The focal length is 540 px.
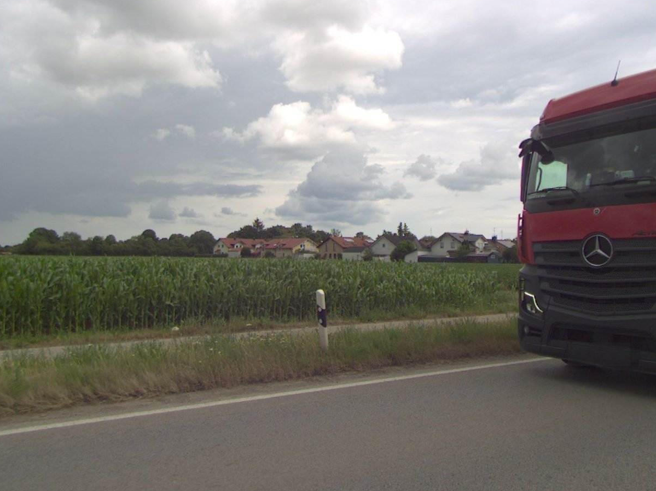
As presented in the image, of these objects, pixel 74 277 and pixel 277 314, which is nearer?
pixel 74 277

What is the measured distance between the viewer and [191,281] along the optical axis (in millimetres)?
13685

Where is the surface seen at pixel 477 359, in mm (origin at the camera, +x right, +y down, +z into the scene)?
(2157, 1594, 8043)

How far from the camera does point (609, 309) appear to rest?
694 centimetres

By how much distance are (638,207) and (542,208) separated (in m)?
1.35

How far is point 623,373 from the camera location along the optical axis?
7.09 m

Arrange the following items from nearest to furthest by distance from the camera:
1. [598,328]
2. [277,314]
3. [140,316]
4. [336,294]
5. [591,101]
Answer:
[598,328] → [591,101] → [140,316] → [277,314] → [336,294]

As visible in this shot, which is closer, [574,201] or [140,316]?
[574,201]

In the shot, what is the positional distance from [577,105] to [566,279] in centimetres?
233

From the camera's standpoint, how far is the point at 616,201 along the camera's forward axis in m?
6.84

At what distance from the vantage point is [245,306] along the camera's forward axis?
555 inches

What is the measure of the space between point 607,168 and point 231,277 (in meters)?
8.88

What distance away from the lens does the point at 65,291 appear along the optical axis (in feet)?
38.0

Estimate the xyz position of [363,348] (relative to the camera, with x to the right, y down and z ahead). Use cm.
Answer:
(47, 139, 756)

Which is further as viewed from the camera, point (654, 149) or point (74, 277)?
point (74, 277)

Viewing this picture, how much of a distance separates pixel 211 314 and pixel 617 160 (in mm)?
9325

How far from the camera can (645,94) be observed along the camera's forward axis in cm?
686

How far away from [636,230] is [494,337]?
3080 millimetres

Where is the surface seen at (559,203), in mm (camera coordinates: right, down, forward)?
(3095, -539, 7516)

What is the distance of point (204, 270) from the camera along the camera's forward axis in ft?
47.7

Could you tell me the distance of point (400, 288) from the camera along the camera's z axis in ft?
59.7

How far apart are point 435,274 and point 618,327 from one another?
44.0 feet

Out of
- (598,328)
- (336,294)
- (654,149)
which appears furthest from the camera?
(336,294)
